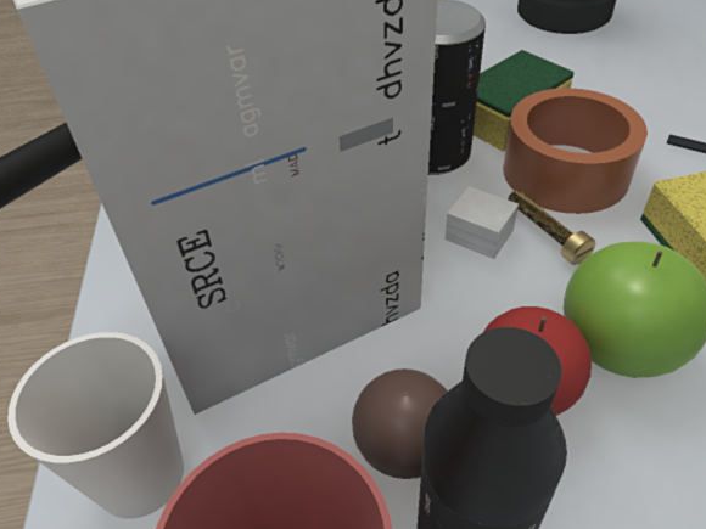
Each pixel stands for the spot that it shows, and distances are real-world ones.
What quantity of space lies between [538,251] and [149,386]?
0.283m

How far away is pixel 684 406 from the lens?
368 millimetres

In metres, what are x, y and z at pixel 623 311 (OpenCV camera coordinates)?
(0.145, 0.025, 0.338)

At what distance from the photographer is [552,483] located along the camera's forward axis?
8.74 inches

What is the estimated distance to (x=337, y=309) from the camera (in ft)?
1.247

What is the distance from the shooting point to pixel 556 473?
223 millimetres

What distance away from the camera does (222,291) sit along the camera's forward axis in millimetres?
322

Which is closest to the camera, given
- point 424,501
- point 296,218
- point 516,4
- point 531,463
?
point 531,463

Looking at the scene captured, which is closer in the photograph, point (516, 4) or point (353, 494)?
point (353, 494)

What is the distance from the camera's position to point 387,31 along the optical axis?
270 mm

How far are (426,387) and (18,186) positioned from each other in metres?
0.232

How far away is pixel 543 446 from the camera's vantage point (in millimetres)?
213

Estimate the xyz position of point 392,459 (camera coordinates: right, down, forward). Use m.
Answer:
(0.019, 0.096, 0.312)

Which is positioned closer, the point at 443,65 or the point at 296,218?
the point at 296,218

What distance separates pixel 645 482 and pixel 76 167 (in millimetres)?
1554

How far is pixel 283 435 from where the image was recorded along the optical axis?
0.264m

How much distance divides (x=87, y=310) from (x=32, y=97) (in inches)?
65.18
